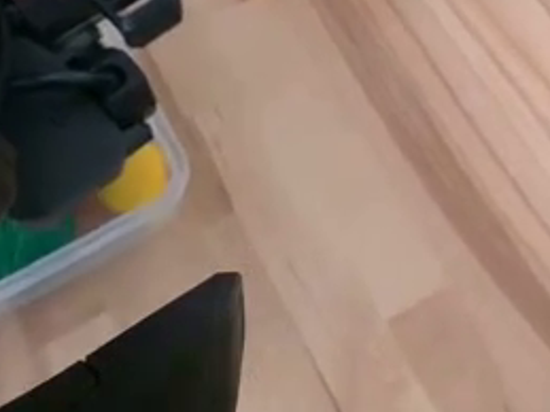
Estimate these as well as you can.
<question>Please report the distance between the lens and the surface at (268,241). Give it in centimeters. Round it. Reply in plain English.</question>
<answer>The range from the camera to the surface at (268,241) is 43 cm.</answer>
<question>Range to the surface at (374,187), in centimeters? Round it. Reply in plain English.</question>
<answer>The range from the camera to the surface at (374,187) is 43 cm.</answer>
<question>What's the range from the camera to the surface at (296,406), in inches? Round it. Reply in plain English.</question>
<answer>Relative to the camera, the surface at (296,406) sits at a depth of 15 in.</answer>
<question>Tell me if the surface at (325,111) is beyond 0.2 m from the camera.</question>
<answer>Yes</answer>
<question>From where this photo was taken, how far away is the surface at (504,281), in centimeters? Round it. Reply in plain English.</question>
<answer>From the viewpoint of this photo, the surface at (504,281) is 40 cm away.</answer>
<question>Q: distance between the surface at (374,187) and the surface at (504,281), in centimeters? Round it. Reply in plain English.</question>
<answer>The surface at (374,187) and the surface at (504,281) are 10 cm apart.</answer>
